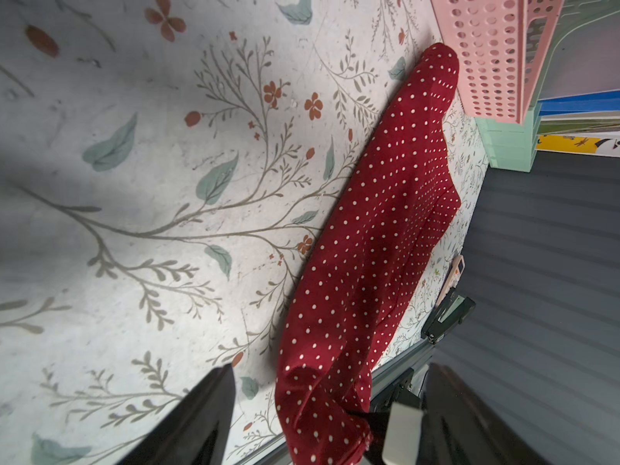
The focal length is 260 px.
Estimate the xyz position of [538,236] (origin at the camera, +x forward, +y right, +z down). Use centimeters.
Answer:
(60.4, 56.4, 1.0)

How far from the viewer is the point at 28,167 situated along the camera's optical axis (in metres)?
0.10

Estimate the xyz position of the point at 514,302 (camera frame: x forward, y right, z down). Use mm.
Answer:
(622, 514, 166)

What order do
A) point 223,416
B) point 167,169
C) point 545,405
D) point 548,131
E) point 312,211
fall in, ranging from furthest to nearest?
point 545,405 → point 548,131 → point 312,211 → point 167,169 → point 223,416

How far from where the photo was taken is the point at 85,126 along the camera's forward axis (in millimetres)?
103

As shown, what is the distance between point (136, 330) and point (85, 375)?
24mm

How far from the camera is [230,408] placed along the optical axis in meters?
0.12

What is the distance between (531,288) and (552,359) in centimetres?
15.2

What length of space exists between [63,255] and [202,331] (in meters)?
0.08

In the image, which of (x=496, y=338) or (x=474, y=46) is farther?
(x=496, y=338)

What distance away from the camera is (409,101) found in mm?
242

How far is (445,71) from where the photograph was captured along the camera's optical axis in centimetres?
25.6

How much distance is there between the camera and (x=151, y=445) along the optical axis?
0.06 metres

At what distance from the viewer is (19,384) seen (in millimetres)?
110

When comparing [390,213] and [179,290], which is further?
[390,213]

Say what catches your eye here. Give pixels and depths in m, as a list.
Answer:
- skirt (378, 241): 0.272 m

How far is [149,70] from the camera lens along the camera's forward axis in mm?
112

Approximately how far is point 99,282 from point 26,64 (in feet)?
0.25
